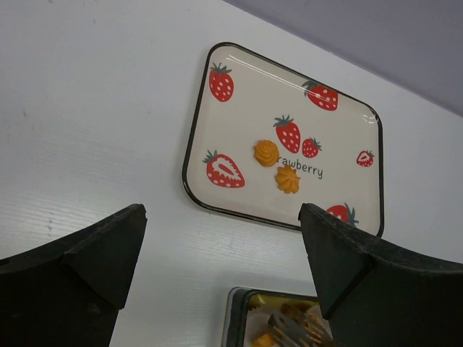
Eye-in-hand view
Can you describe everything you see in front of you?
A cream-coloured tray with a dark rim and printed strawberries sits on a pale surface, with two small orange-yellow pieces on it. Below it, another dark-rimmed container holding some orange and brownish items is partly in view. The two dark fingers of your gripper reach in from the lower left and right.

On which side, left or right, of the fingers is the plate near x=246, y=101?
right

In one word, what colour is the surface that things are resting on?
White

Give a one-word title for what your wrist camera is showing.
Tray

Teleop check — nudging the hand 5 inches forward, would it still be short of the plate near x=246, y=101?
Yes

